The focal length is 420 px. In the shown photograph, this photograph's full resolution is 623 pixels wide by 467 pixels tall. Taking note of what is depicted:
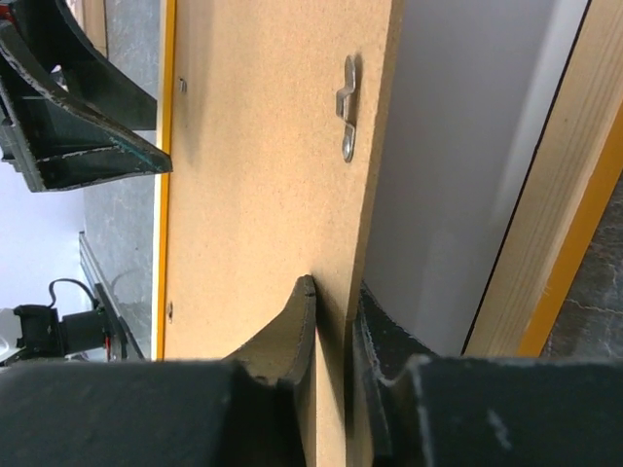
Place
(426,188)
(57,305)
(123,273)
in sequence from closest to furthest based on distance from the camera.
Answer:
(426,188), (123,273), (57,305)

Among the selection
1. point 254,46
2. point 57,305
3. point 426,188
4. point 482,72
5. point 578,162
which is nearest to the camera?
point 578,162

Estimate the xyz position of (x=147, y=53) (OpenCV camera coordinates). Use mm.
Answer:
(-161, -178, 427)

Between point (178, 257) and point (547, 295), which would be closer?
point (547, 295)

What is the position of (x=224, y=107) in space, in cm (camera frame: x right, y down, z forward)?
(-4.7, -6.9, 23.2)

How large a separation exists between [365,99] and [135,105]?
303mm

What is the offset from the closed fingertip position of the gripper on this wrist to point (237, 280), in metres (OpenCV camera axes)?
(-0.048, 0.007, 0.072)

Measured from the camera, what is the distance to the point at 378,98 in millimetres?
103

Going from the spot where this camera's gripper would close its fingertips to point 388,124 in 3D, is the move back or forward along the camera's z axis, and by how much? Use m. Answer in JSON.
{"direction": "forward", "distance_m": 0.022}

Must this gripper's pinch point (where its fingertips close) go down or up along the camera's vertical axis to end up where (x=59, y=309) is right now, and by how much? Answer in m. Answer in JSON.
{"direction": "down", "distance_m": 0.151}

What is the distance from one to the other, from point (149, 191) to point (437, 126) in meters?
0.39

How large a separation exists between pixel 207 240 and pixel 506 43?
20.1cm

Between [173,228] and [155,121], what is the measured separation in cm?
9.2

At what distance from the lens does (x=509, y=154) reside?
0.13m

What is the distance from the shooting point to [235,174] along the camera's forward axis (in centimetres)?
21.8

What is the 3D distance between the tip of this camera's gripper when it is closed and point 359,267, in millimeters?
32

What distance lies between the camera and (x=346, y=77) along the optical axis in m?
0.12

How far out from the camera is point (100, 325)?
27.26 inches

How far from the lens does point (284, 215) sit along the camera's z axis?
0.539 feet

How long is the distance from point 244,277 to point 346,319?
0.329 ft

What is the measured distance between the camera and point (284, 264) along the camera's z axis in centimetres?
16.5

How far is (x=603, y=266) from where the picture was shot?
0.363 ft

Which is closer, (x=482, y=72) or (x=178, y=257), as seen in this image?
(x=482, y=72)

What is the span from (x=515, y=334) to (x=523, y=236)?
33mm

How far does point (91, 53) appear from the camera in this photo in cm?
32.7

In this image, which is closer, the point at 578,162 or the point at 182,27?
the point at 578,162

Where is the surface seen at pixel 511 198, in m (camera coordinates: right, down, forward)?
(0.065, -0.011, 0.131)
